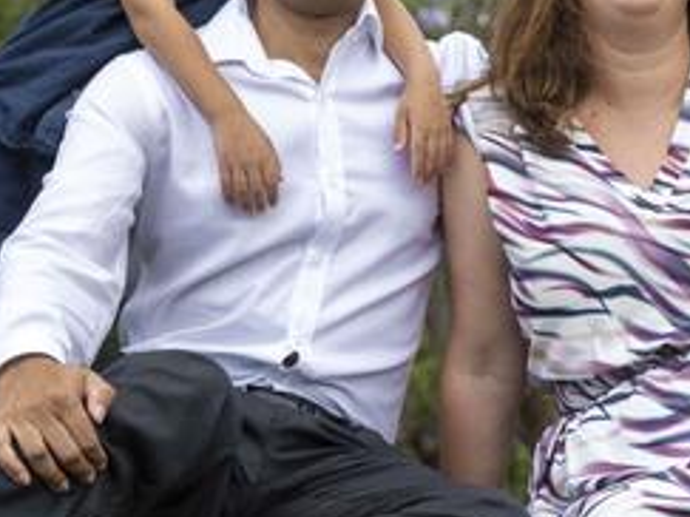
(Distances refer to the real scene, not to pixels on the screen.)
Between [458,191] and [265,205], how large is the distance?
1.32 feet

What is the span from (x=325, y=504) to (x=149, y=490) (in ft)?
1.42

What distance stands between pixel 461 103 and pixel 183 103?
0.58 metres

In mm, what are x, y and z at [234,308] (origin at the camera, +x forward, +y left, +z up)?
(4220, 214, -96)

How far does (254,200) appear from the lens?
4182 mm

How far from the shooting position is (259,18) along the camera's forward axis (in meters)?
4.43

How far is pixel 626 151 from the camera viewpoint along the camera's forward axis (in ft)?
13.9

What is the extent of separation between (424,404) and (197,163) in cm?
616

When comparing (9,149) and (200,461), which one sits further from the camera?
(9,149)

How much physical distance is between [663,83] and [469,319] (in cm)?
62

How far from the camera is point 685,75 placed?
14.3 feet

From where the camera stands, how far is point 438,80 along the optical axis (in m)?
4.37

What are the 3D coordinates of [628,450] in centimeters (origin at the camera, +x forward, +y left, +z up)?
(401, -53, -36)

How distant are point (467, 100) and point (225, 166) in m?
0.57

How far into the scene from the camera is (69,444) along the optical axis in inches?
140

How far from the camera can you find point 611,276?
4.08 meters

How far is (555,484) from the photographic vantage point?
4.18 meters

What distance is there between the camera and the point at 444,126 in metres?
4.28

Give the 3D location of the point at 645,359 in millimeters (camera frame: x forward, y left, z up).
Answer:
(4075, -573, -193)
